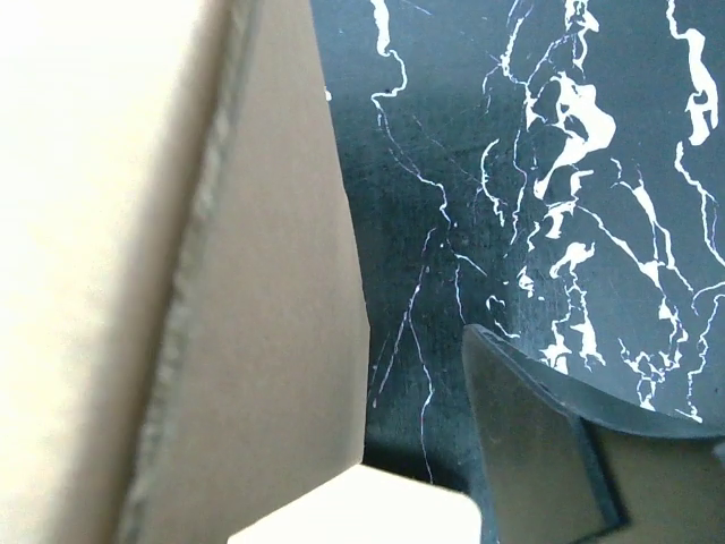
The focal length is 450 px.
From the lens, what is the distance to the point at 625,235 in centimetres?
20.1

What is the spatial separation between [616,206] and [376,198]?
0.110 metres

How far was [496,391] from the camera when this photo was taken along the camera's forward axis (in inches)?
4.52

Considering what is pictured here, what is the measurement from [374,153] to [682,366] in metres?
0.171

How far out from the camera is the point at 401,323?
208 millimetres

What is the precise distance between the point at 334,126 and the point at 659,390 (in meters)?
0.193

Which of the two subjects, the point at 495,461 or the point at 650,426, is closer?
the point at 650,426

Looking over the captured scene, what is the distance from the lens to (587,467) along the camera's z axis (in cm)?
6.8

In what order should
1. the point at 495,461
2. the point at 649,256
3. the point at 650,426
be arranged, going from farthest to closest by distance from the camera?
the point at 649,256 → the point at 495,461 → the point at 650,426

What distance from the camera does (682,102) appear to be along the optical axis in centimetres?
19.9

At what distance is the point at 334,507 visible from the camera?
205mm

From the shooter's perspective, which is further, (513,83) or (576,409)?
(513,83)

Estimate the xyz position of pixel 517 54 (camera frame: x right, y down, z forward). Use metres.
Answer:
(0.070, -0.103, 0.205)

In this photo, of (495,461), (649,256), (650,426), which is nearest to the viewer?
(650,426)

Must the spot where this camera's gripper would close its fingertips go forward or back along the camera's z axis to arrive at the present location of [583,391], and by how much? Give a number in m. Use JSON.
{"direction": "back", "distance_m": 0.060}

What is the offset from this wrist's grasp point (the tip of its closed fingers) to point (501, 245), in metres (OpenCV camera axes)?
(0.064, -0.034, 0.056)

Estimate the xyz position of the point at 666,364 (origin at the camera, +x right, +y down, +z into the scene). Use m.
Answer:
(0.136, 0.040, 0.199)

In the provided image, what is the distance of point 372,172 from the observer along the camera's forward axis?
0.209 m

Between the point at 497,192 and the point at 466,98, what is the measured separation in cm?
4.7

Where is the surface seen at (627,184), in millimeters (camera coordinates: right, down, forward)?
(119, -42, 201)

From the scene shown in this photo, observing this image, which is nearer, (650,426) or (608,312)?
(650,426)

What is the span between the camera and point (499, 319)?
0.205 meters

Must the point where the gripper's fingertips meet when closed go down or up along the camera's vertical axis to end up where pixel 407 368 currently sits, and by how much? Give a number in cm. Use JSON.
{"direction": "down", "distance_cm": 2.4}

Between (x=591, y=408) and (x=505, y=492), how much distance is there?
1.62 inches

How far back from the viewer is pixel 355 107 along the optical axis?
0.210m

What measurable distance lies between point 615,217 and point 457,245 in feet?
0.240

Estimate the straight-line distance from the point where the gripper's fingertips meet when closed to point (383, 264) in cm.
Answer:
6.5
